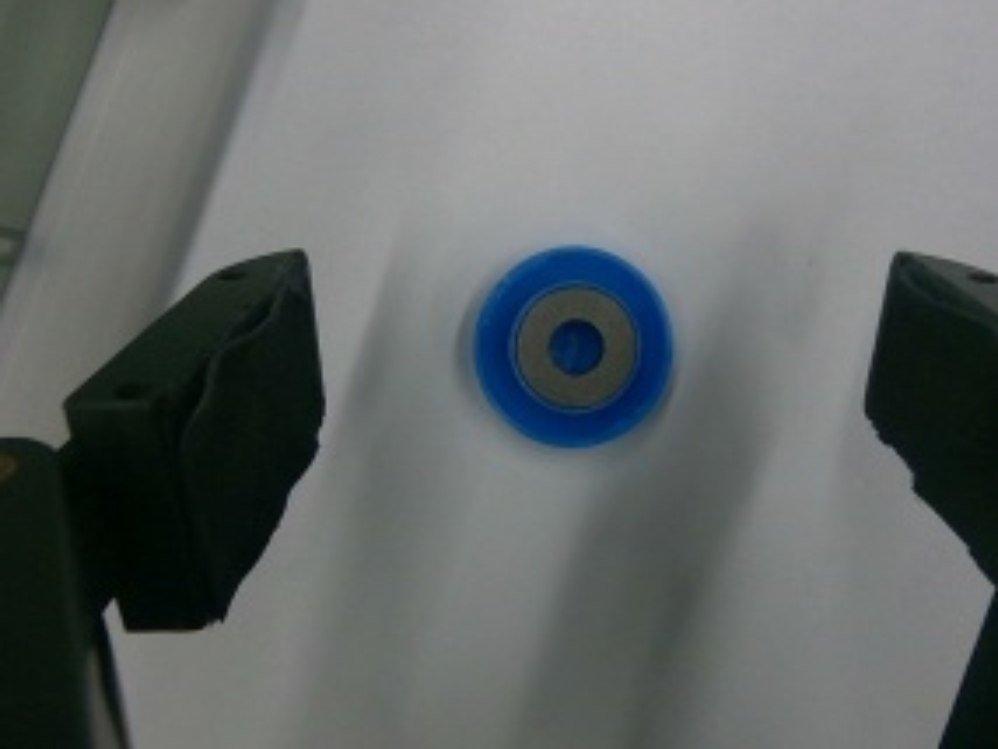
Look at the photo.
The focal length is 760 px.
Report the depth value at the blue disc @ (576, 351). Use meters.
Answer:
0.113 meters
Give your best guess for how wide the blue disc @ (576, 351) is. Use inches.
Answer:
1.1 inches
